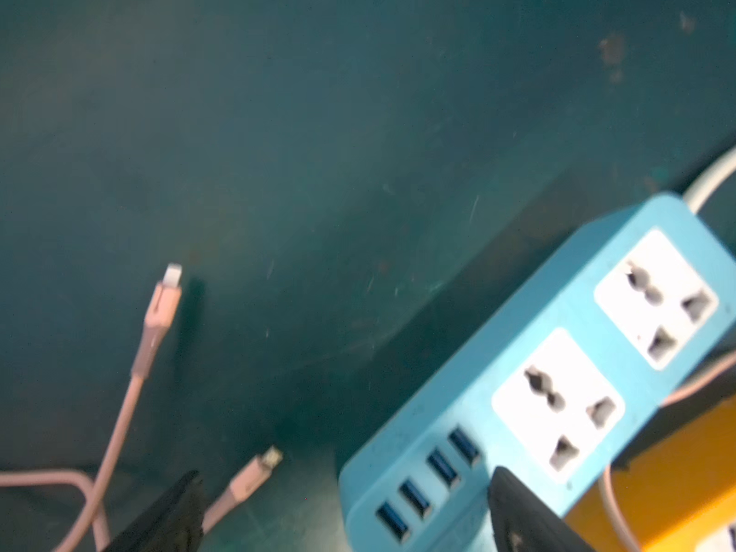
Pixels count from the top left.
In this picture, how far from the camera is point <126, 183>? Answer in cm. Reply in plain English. Along the camera's viewing axis, point <126, 183> is 12.2 cm out.
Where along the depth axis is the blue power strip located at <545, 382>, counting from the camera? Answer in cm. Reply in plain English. The camera sees the blue power strip located at <545, 382> at a depth of 10.2 cm.
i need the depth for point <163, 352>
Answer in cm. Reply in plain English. The depth of point <163, 352> is 11.4 cm.
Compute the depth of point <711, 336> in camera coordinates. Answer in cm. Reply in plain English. The distance from the camera to point <711, 336> is 10.9 cm.
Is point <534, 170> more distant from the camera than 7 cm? Yep.
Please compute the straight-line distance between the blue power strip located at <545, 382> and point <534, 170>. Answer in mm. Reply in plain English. Measured in 3D, the distance from the blue power strip located at <545, 382> to point <534, 170> is 87 mm.
